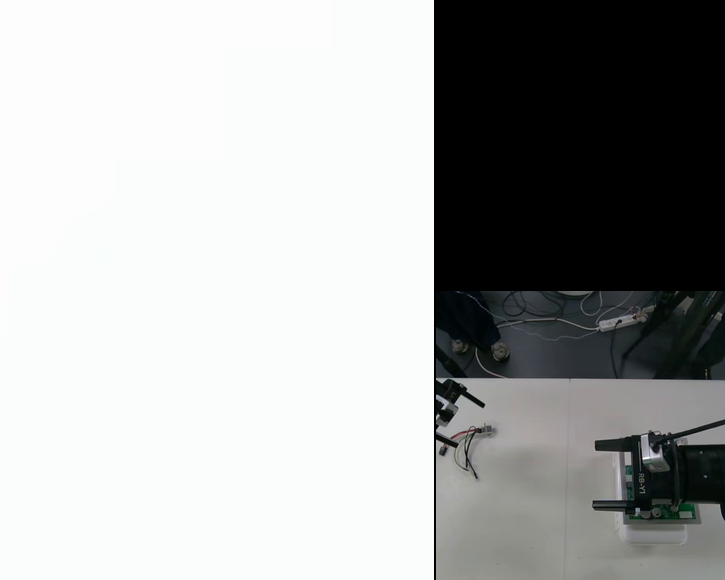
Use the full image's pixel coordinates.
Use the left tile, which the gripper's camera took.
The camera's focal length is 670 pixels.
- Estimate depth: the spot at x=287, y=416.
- 30.4 centimetres
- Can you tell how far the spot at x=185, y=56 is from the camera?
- 38.2 centimetres
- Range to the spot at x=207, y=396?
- 31.1 centimetres
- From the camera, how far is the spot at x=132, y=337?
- 32.5 centimetres
